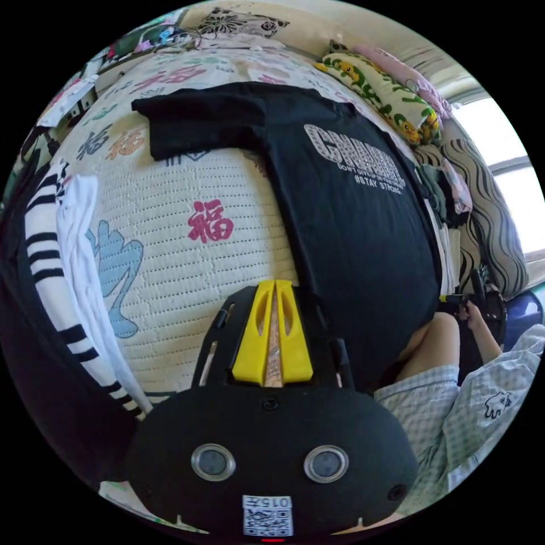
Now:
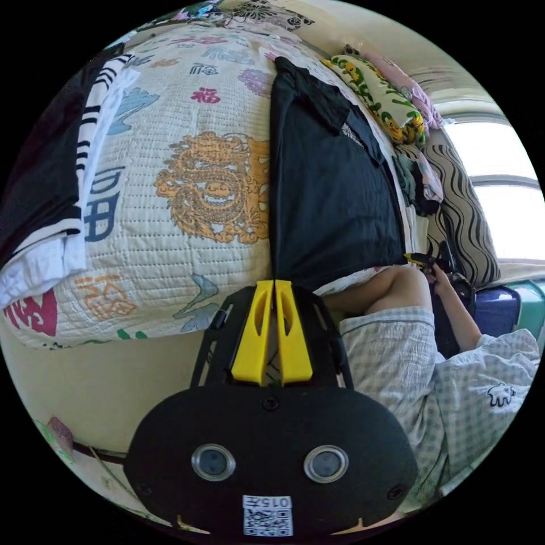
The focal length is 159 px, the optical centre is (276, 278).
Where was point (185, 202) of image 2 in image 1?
hidden
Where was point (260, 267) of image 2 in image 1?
hidden
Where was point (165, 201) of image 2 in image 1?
hidden
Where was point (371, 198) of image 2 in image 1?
[414, 267]
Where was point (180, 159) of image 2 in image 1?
hidden
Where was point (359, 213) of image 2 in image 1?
[403, 301]
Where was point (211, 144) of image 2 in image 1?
hidden
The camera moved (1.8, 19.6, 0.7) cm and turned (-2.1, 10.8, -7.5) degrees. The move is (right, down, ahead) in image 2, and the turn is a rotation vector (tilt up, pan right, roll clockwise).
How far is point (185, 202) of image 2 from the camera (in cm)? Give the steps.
In image 1: hidden, so can't triangulate
Estimated depth ≈ 12.5 cm
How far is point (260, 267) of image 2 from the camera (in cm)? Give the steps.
In image 1: hidden, so can't triangulate
Estimated depth ≈ 17.6 cm
